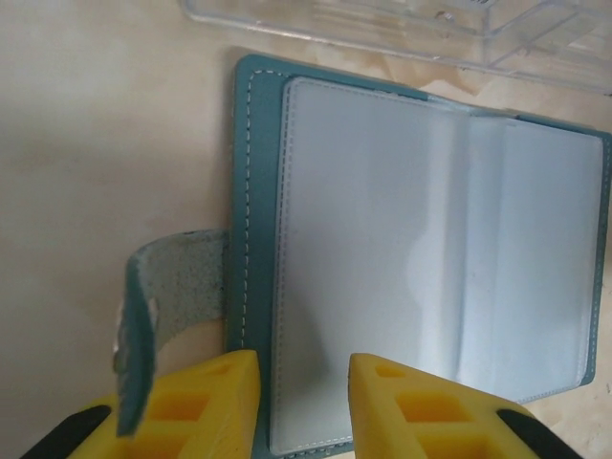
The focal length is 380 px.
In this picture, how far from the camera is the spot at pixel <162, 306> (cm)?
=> Depth: 8.3 centimetres.
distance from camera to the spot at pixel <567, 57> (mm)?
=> Around 149 millimetres.
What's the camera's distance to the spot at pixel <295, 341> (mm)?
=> 98 millimetres from the camera.
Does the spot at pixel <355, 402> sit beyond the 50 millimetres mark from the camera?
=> yes
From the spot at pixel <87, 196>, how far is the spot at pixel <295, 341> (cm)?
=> It's about 6.0 centimetres.
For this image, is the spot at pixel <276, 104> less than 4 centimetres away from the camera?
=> no
